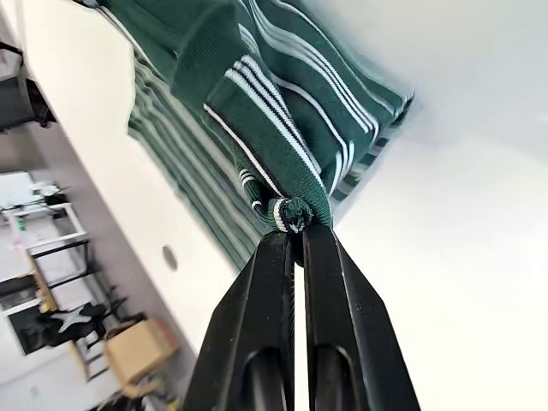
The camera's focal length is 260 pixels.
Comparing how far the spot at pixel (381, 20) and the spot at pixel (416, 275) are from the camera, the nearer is the spot at pixel (381, 20).
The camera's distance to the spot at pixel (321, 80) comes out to 14.9 centimeters.
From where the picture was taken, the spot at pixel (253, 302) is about 6.0 centimeters away.
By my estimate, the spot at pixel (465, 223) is 15.9 centimeters from the camera.
